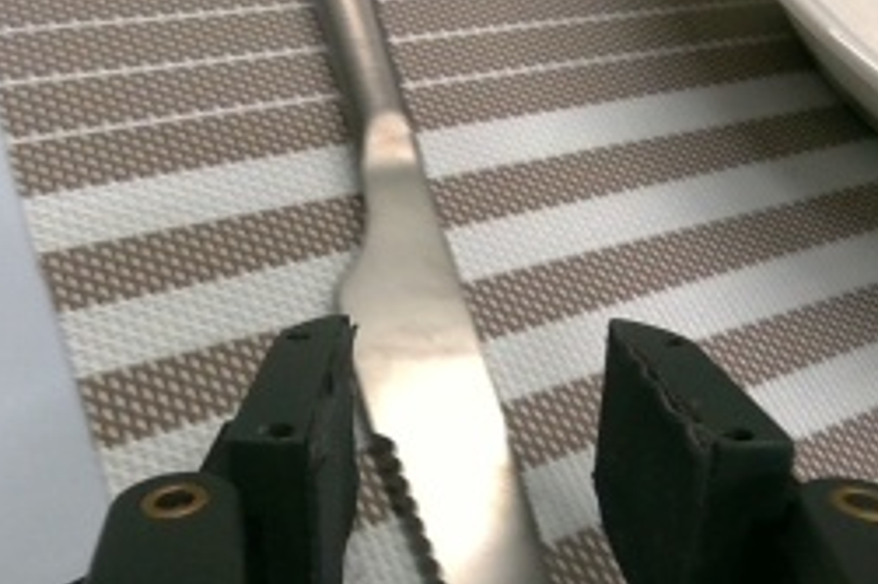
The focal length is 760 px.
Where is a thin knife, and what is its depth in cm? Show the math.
Pixel: (428, 389)
Edge pixels: (373, 422), (493, 384)
Apparent size = √((493 - 373)² + (422 - 384)²) = 126 px
Actual size ≈ 2.0 cm
Distance = focal length × actual size / apparent size = 760 × 2.0 / 126 = 12.1 cm
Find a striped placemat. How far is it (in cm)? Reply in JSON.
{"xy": [669, 187], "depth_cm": 15.1}
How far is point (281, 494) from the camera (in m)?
0.07
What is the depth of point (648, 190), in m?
0.15
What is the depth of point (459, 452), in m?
0.11
